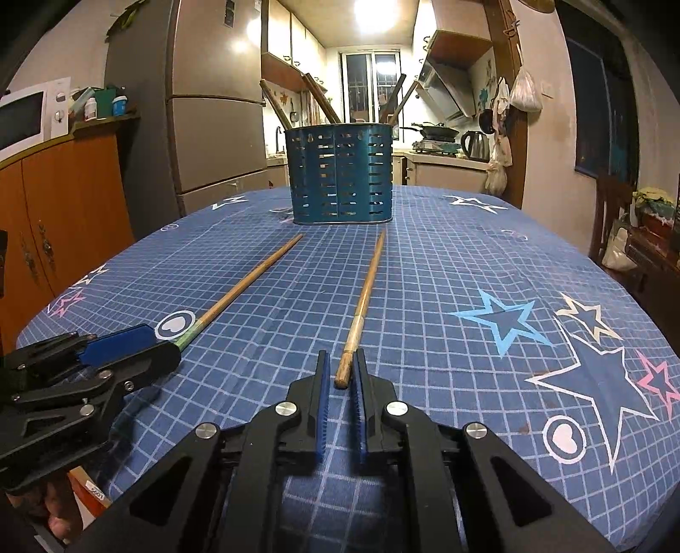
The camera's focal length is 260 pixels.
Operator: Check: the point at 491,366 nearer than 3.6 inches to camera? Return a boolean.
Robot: false
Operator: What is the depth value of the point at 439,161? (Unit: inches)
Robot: around 51.9 inches
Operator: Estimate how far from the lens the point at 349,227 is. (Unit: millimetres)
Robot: around 341 millimetres
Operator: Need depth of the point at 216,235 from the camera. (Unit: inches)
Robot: around 14.2 inches
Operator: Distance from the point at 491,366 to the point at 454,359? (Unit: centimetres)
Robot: around 2.2 centimetres
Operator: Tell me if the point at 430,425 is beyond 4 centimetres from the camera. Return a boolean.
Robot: true
